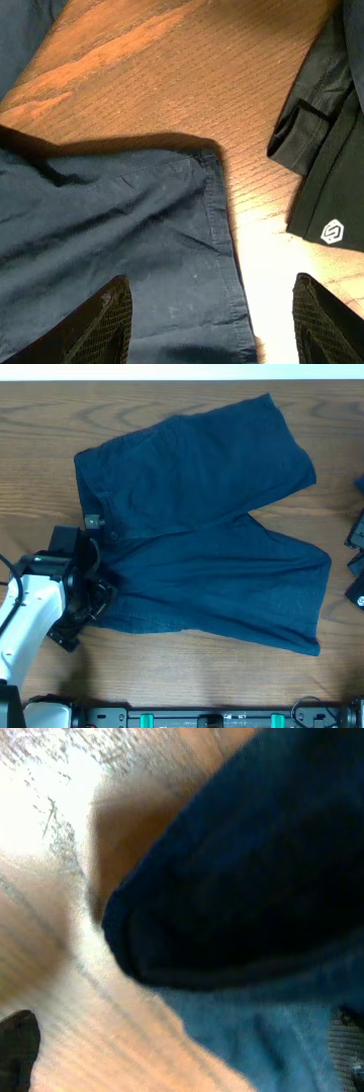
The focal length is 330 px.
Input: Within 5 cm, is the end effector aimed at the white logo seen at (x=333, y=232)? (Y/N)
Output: N
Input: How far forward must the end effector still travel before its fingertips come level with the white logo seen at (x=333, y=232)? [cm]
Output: approx. 13.6 cm
